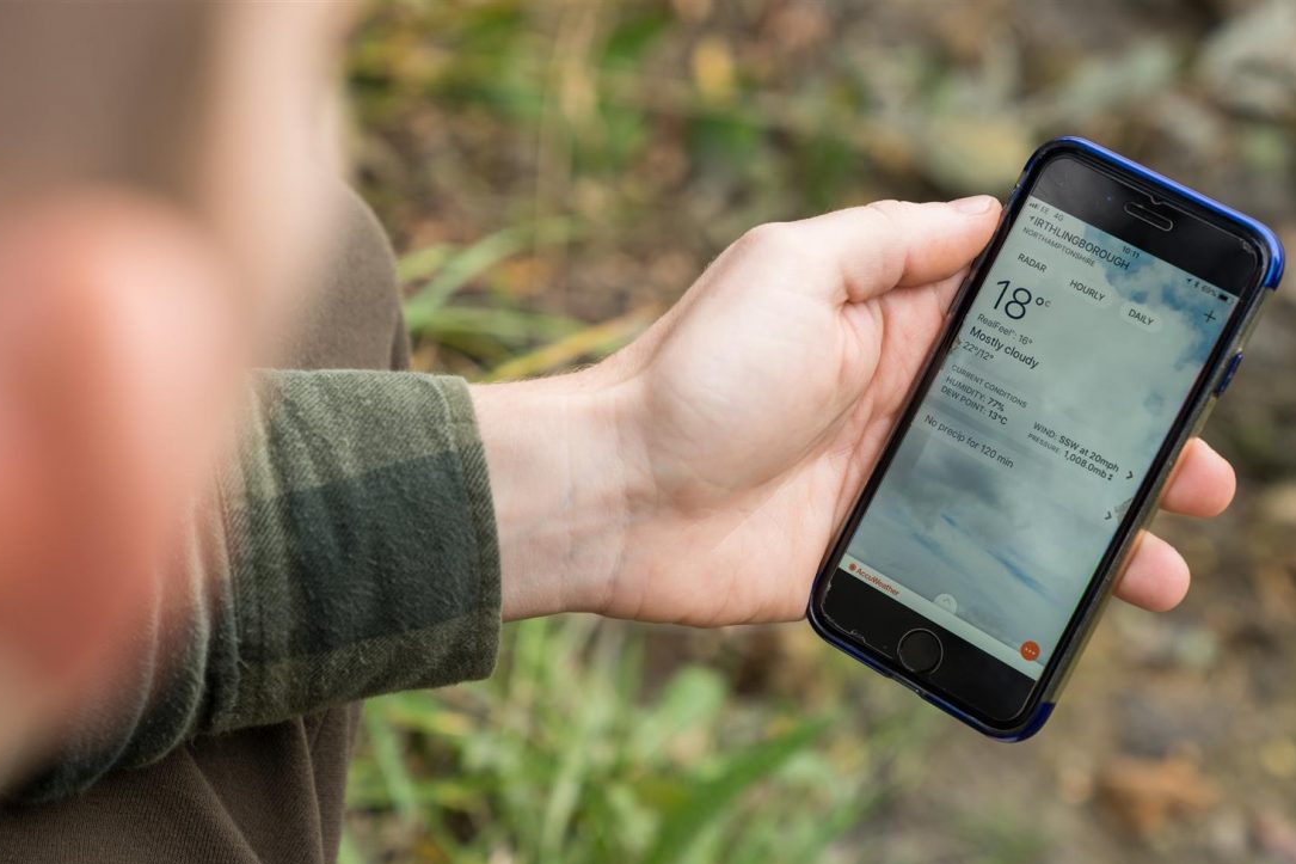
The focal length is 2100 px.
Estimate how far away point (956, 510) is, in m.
0.51
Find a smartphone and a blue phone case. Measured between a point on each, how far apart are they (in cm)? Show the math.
Smartphone: pixel (1044, 435), depth ≈ 50.7 cm
Blue phone case: pixel (1150, 502), depth ≈ 50.2 cm
Difference across the image ≈ 3.0 cm
Depth difference = 50.7 - 50.2 = 0.5 cm
Straight-line distance = √(difference across the image² + depth difference²) = √(3.0² + 0.5²) = 3.0 cm
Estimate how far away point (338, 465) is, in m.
0.43
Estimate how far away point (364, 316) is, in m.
0.50
